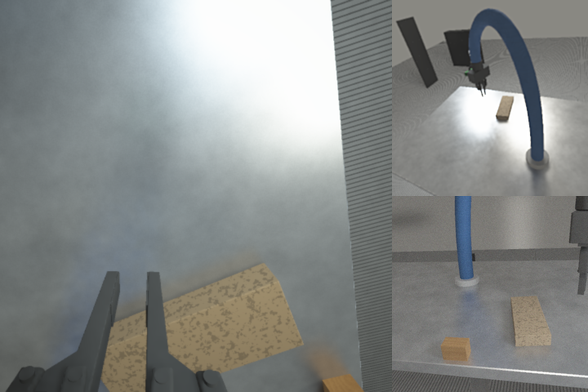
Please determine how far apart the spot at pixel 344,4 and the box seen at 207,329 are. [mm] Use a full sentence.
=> The distance from the spot at pixel 344,4 to the box seen at 207,329 is 1335 mm.
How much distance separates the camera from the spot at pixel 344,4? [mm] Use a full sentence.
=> The distance between the lens and the spot at pixel 344,4 is 1074 mm.
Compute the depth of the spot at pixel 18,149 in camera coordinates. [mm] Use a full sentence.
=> The distance from the camera to the spot at pixel 18,149 is 166 mm.
